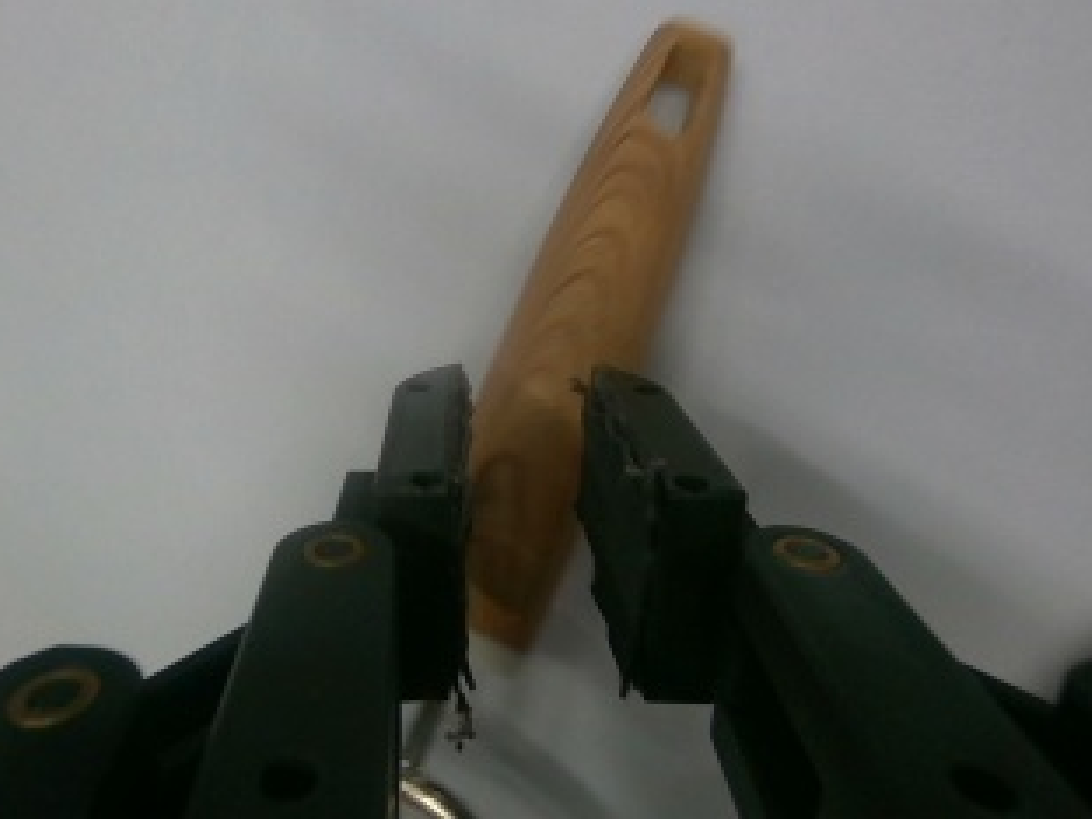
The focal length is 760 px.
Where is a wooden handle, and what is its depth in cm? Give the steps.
Location: (582, 320)
Edge pixels: (521, 304), (645, 352)
Size in the image = sqrt((645 - 521)^2 + (352 - 304)^2) = 133 px
Real size: about 1.9 cm
Depth = focal length * real size / size in the image = 760 * 1.9 / 133 = 10.9 cm
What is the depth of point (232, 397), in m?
0.151
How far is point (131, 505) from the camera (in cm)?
14.9
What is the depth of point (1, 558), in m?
0.150
